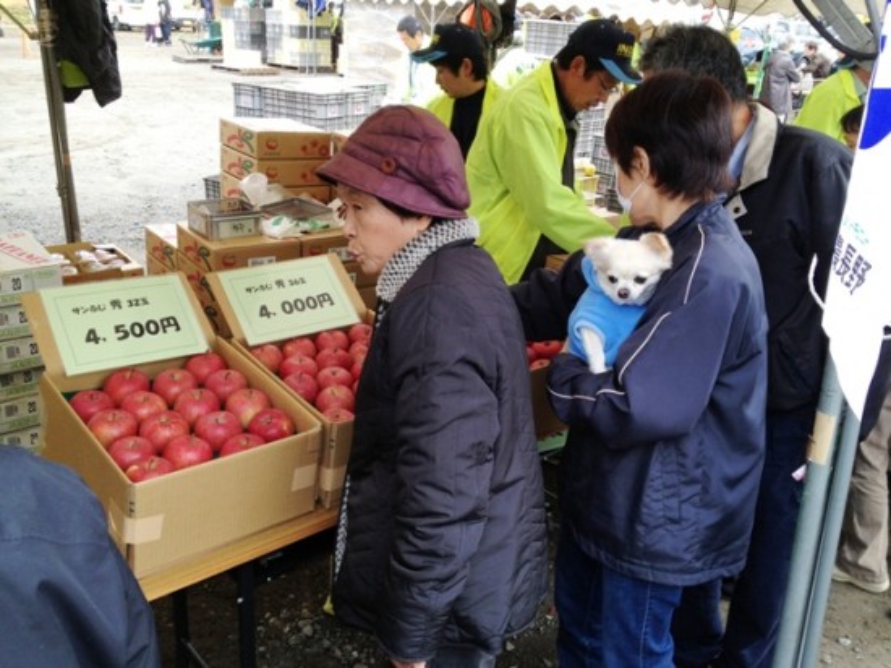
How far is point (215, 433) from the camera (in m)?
1.806
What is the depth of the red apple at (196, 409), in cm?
189.6
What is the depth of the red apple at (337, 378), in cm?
208.0
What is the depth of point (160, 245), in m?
3.865
